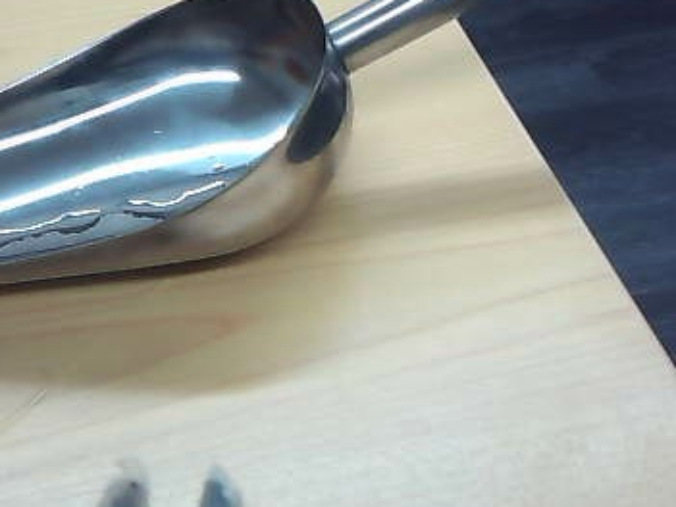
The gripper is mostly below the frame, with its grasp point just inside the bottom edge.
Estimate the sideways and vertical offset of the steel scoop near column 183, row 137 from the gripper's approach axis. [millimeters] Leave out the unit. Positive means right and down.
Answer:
-22, 76
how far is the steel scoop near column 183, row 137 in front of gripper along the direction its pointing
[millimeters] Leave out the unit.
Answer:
206
